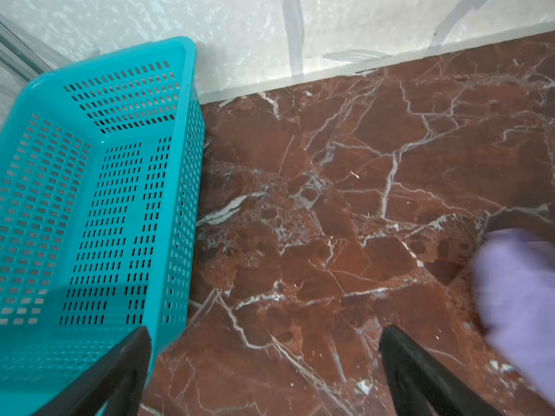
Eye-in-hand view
Please report the distance between the lens and the teal lattice basket located at (x=78, y=216).
1) 0.21 m 2) 0.33 m 3) 0.53 m
2)

Camera-wise, the spot at pixel (x=374, y=185) or the spot at pixel (x=140, y=370), which is closer?
1) the spot at pixel (x=140, y=370) 2) the spot at pixel (x=374, y=185)
1)

The spot at pixel (x=41, y=37) — depth?
1) 0.06 m 2) 0.31 m 3) 0.10 m 4) 0.18 m
2)

How far off is the spot at pixel (x=197, y=234) from whoever took this picture?
1) 0.14 m 2) 0.30 m
2)

Estimate the camera's range to the spot at pixel (x=320, y=274).
1) 0.56 m 2) 0.25 m 3) 0.38 m
2)

Could you check if the spot at pixel (x=323, y=304) is closer to the camera than 0.4 m?
1) Yes 2) No
1)

What depth does the camera see the spot at pixel (x=528, y=196) at?
1) 0.13 m 2) 0.25 m
2)

